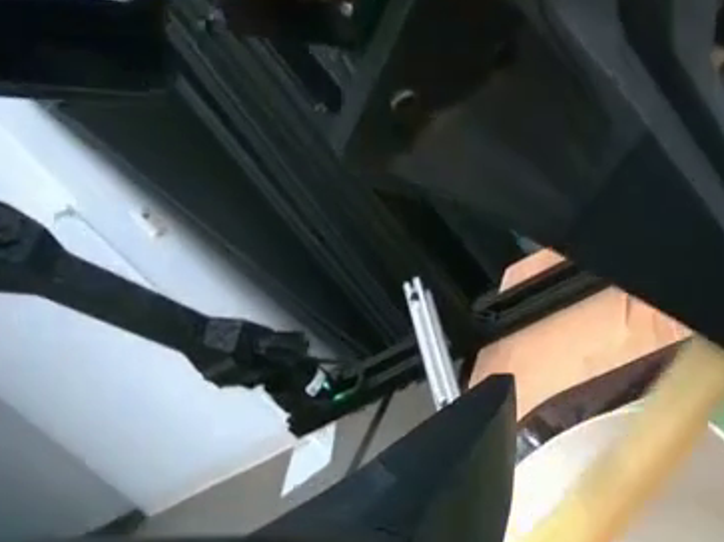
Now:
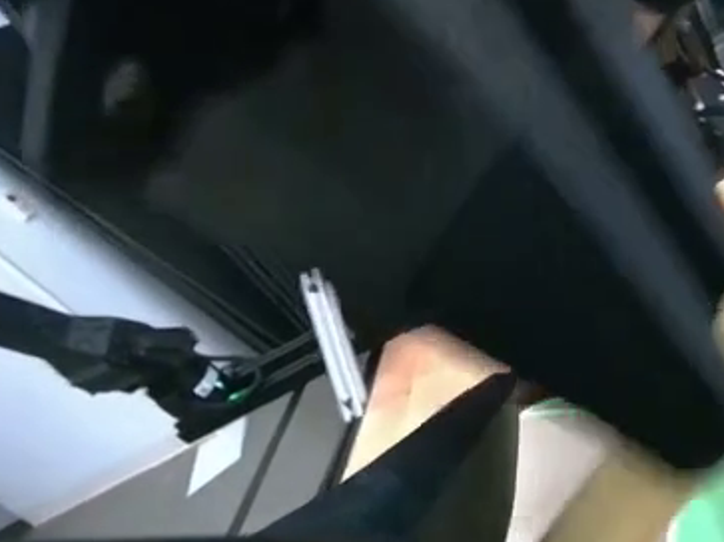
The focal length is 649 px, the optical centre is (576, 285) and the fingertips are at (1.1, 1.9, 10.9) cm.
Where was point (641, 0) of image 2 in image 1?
[717, 42]
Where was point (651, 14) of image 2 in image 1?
[722, 51]
